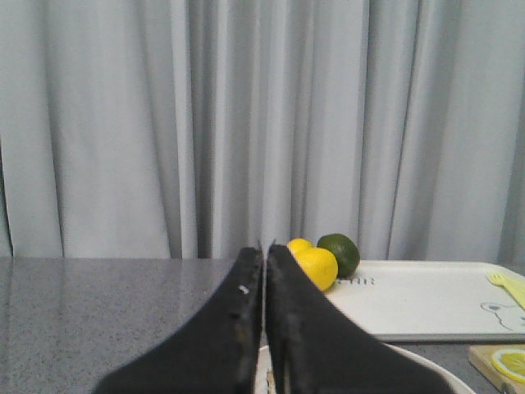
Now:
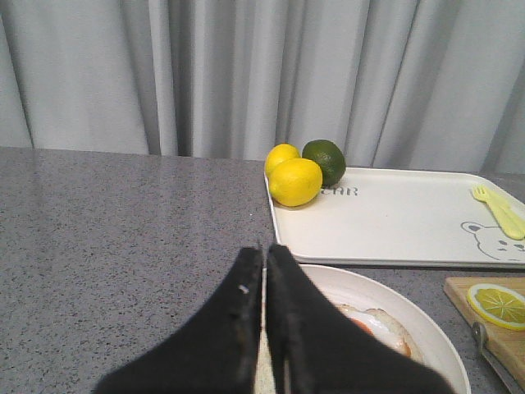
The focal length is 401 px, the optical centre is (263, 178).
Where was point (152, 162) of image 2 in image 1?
[174, 264]
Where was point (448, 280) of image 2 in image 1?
[471, 349]
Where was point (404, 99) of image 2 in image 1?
[406, 195]
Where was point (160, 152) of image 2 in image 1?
[181, 257]
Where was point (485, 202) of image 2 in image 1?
[502, 286]
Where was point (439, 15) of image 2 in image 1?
[425, 122]
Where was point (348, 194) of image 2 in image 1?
[365, 283]
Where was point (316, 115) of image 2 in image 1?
[326, 213]
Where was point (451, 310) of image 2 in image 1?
[479, 378]
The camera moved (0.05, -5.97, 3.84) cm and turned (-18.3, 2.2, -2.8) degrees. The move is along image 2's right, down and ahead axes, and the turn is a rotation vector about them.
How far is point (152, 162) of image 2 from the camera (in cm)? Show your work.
In image 1: (174, 264)
Lens distortion: small
Without the rotation = (174, 264) rotated by (18.3, -2.2, 2.8) degrees = (158, 130)
Disparity in y = 130 - 162 = -32 px
Pixels from centre = 130 - 178 = -48 px
Depth = (focal length × move down - pixels from centre × move ahead) / disparity = (401 × (-5.97) - (-48) × 3.84) / (-32) = (-2393.97 - (-184.32)) / (-32) = -2209.65 / (-32) = 69.1 cm
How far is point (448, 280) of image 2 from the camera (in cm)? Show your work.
In image 1: (471, 349)
Lens distortion: small
Without the rotation = (471, 349) rotated by (18.3, -2.2, 2.8) degrees = (432, 218)
Disparity in y = 218 - 280 = -62 px
Pixels from centre = 218 - 178 = 40 px
Depth = (focal length × move down - pixels from centre × move ahead) / disparity = (401 × (-5.97) - 40 × 3.84) / (-62) = (-2393.97 - 153.6) / (-62) = -2547.57 / (-62) = 41.1 cm
